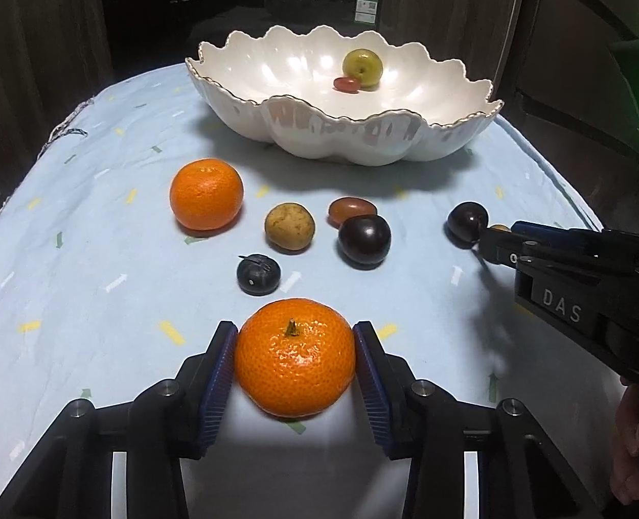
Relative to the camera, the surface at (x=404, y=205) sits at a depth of 21 cm.
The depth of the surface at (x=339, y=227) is 17 cm.
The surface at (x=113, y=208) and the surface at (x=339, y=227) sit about 15 cm from each other.
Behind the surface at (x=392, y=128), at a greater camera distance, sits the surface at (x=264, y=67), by 14 cm.
